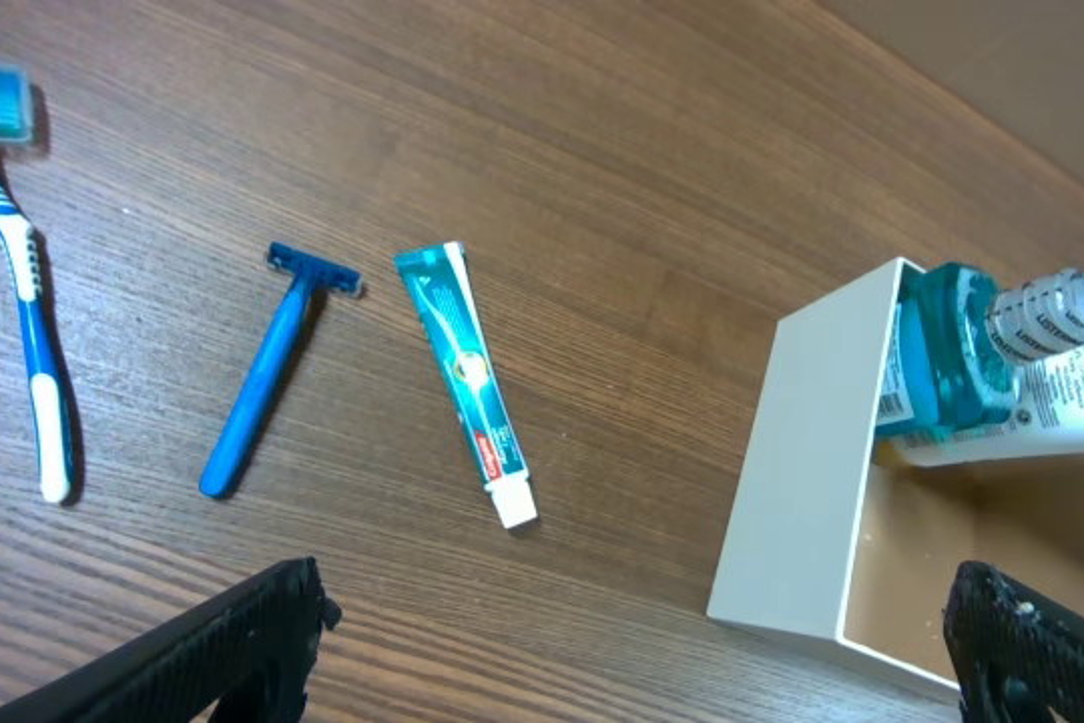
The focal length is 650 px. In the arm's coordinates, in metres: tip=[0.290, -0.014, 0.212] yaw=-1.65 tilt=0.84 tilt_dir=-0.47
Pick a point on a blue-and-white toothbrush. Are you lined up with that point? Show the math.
Blue-and-white toothbrush: pixel (49, 400)
Going straight down, the gripper lands at: (438, 572)
Error right in the image ≈ -0.151 m
Error up in the image ≈ 0.061 m
Image right, in the arm's axes = (cos(yaw), sin(yaw)) = (cos(-1.65), sin(-1.65)) = (-0.079, -0.997)
Image up, in the arm's axes = (-sin(yaw), cos(yaw)) = (0.997, -0.079)
Move = error right * image right + error up * image up = -0.151 * (-0.079, -0.997) + 0.061 * (0.997, -0.079) = (0.073, 0.146) m
New position = tip + move = (0.290, -0.014) + (0.073, 0.146) = (0.363, 0.132) m
Length of the move = sqrt(0.073^2 + 0.146^2) = 0.163 m
Lined up (within 0.02 m)? 0.163 >= 0.02, so no
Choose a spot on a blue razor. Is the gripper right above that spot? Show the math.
Blue razor: pixel (318, 274)
Going straight down, the gripper lands at: (438, 572)
Error right in the image ≈ -0.067 m
Error up in the image ≈ 0.129 m
Image right, in the arm's axes = (cos(yaw), sin(yaw)) = (cos(-1.65), sin(-1.65)) = (-0.079, -0.997)
Image up, in the arm's axes = (-sin(yaw), cos(yaw)) = (0.997, -0.079)
Move = error right * image right + error up * image up = -0.067 * (-0.079, -0.997) + 0.129 * (0.997, -0.079) = (0.134, 0.057) m
New position = tip + move = (0.290, -0.014) + (0.134, 0.057) = (0.424, 0.043) m
Length of the move = sqrt(0.134^2 + 0.057^2) = 0.146 m
Lined up (within 0.02 m)? 0.146 >= 0.02, so no
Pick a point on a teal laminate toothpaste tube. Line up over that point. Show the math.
Teal laminate toothpaste tube: pixel (432, 268)
Going straight down, the gripper lands at: (438, 572)
Error right in the image ≈ -0.018 m
Error up in the image ≈ 0.142 m
Image right, in the arm's axes = (cos(yaw), sin(yaw)) = (cos(-1.65), sin(-1.65)) = (-0.079, -0.997)
Image up, in the arm's axes = (-sin(yaw), cos(yaw)) = (0.997, -0.079)
Move = error right * image right + error up * image up = -0.018 * (-0.079, -0.997) + 0.142 * (0.997, -0.079) = (0.143, 0.007) m
New position = tip + move = (0.290, -0.014) + (0.143, 0.007) = (0.433, -0.007) m
Length of the move = sqrt(0.143^2 + 0.007^2) = 0.143 m
Already lined up (within 0.02 m)? 0.143 >= 0.02, so no
